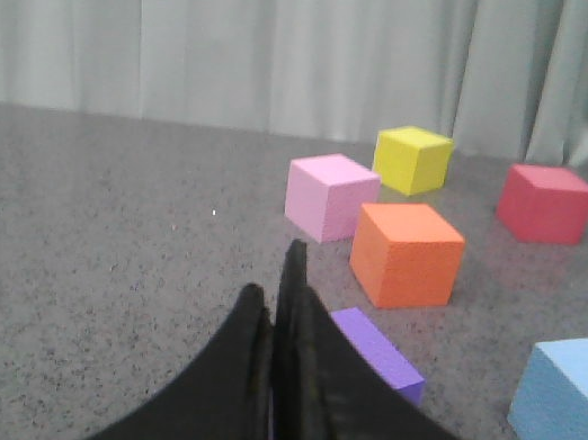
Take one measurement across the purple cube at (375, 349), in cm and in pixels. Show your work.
Physical span ≈ 6.2 cm
Edge pixels: (340, 311), (422, 398)
Span in pixels = √((422 − 340)² + (398 − 311)²) = 120 px
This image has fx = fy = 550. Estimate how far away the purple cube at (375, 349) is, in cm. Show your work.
Distance from the camera = focal length × physical span / span in pixels = 550 × 6.2 / 120 = 28.4 cm
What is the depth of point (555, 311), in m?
0.437
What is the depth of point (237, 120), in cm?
78.2
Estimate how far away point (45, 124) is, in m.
0.709
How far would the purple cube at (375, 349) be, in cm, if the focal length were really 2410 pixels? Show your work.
Distance from the camera = focal length × physical span / span in pixels = 2410 × 6.2 / 120 = 124.5 cm
